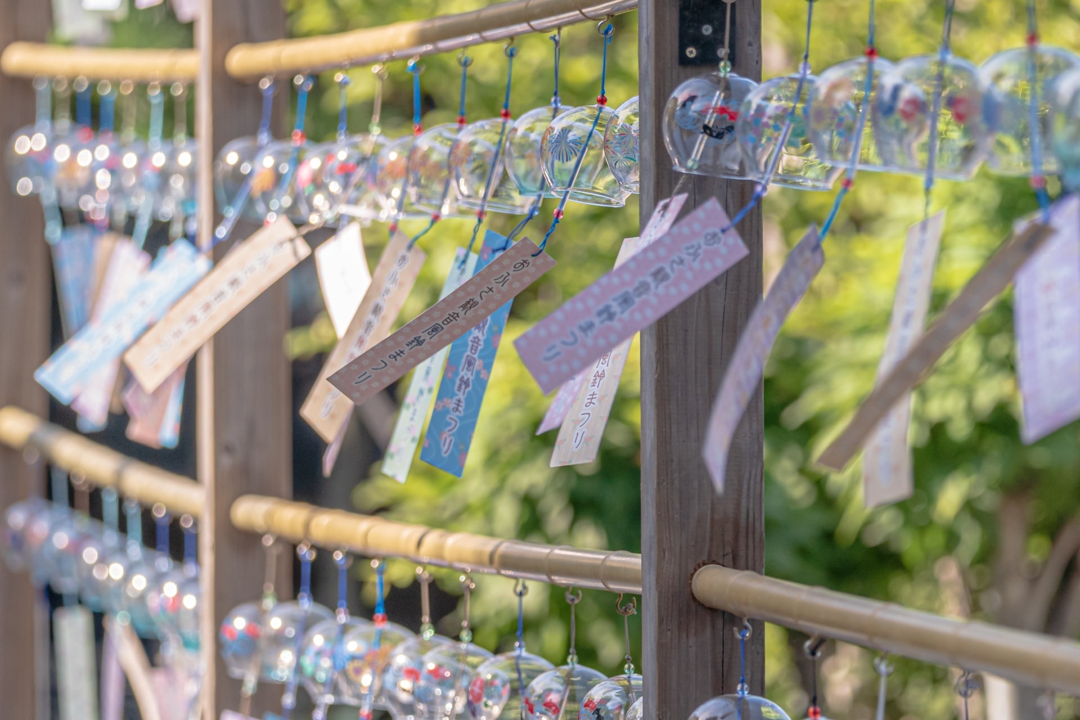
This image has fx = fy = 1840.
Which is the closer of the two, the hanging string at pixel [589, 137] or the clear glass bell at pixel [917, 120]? It looks like the clear glass bell is nearer.
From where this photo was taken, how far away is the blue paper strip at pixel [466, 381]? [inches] Around 52.4 in.
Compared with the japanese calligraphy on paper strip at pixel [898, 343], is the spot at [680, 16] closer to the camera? no
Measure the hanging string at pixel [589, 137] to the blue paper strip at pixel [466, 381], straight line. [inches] Around 7.8 in.
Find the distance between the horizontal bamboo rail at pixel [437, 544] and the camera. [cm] Its depth is about 144.0 cm.
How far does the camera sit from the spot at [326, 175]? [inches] The spot at [326, 175] sits about 61.8 in away.
